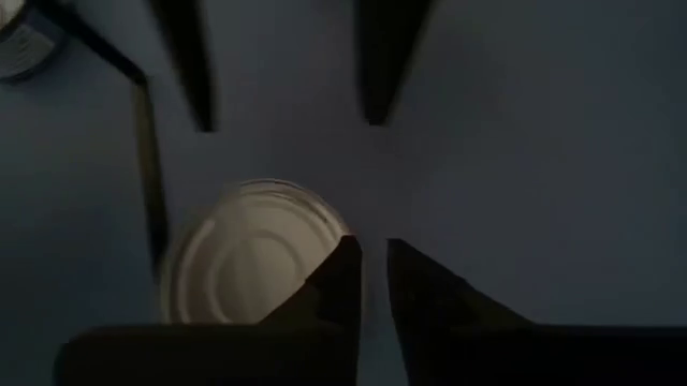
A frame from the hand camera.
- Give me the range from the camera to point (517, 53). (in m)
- 0.180 m
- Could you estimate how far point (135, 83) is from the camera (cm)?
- 22.4 cm
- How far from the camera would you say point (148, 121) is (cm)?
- 21.4 cm
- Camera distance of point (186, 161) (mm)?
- 200 mm
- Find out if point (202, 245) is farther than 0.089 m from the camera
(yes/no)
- Yes
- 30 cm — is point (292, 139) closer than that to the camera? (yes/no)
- Yes
